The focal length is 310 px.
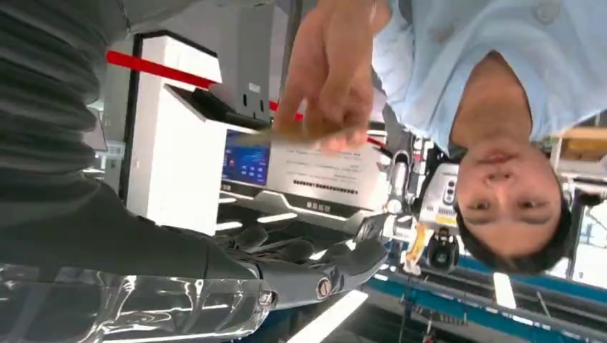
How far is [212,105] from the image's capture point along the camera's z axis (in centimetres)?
111.5

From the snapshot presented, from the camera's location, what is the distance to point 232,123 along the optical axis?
1068 mm
